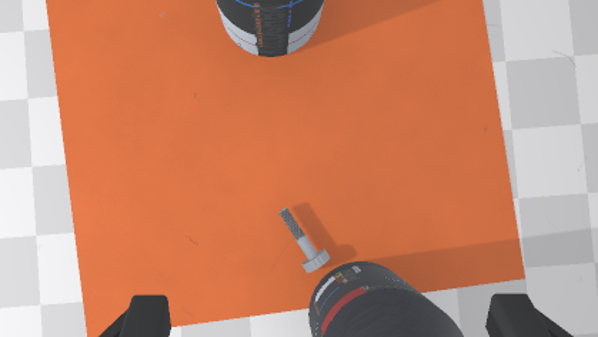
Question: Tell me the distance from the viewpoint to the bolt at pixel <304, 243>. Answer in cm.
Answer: roughly 29.5 cm

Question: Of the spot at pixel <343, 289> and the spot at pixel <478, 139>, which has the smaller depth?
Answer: the spot at pixel <343, 289>

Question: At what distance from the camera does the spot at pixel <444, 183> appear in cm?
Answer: roughly 30.9 cm

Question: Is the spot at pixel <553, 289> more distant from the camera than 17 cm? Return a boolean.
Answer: true

